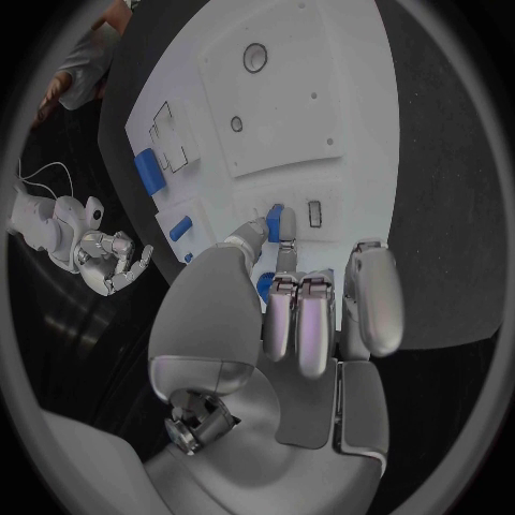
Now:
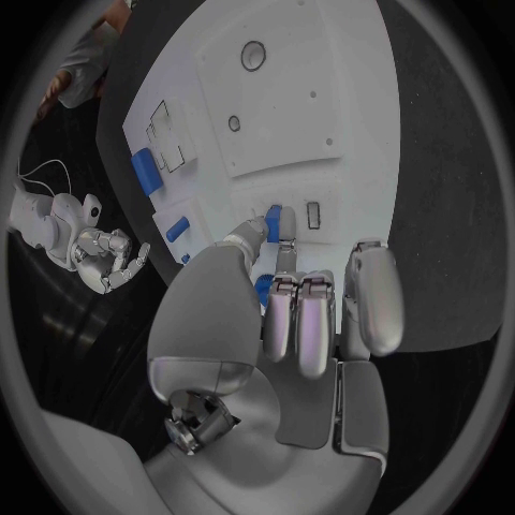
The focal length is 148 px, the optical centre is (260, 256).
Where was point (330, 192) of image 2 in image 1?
[331, 191]
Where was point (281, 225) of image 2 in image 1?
[281, 227]
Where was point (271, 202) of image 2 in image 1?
[274, 201]
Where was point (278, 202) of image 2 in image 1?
[280, 201]
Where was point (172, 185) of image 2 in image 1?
[175, 185]
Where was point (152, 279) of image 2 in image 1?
[155, 279]
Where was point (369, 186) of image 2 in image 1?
[369, 184]
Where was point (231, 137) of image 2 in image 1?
[233, 138]
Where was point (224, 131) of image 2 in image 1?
[227, 131]
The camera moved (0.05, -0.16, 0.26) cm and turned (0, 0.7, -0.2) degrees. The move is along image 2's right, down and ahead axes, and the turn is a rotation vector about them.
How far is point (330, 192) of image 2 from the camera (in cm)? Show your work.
Match in image 1: (331, 191)
Lens distortion: too large to triangulate
Depth by eye: about 10.9 cm
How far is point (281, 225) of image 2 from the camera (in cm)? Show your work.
Match in image 1: (281, 227)
Lens distortion: too large to triangulate
Depth by eye: about 12.7 cm
